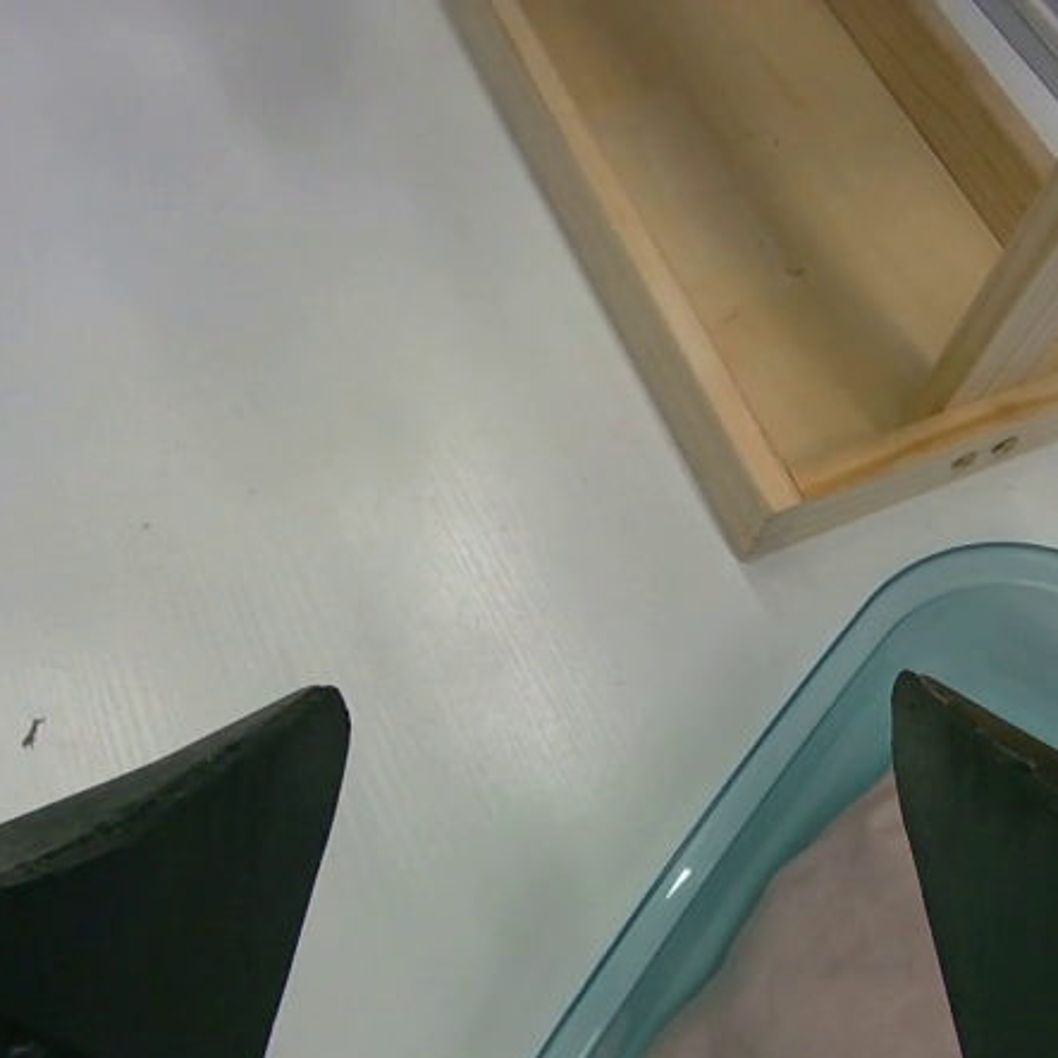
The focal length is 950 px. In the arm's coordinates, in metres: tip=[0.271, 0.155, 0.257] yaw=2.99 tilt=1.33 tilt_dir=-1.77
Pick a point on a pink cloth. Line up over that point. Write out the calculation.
Pink cloth: pixel (817, 1032)
Going straight down, the gripper lands at: (546, 898)
Offset right in the picture ≈ 0.087 m
Offset up in the picture ≈ -0.048 m
Picture right, in the arm's axes = (cos(yaw), sin(yaw)) = (cos(2.99), sin(2.99)) = (-0.989, 0.151)
Picture up, in the arm's axes = (-sin(yaw), cos(yaw)) = (-0.151, -0.989)
Move = offset right × picture right + offset up × picture up = 0.087 × (-0.989, 0.151) + (-0.048) × (-0.151, -0.989) = (-0.079, 0.061) m
Target = tip + move = (0.271, 0.155) + (-0.079, 0.061) = (0.192, 0.216) m
Distance to move = √((-0.079)² + 0.061²) = 0.100 m
Already lined up (within 0.02 m)? 0.100 ≥ 0.02, so no
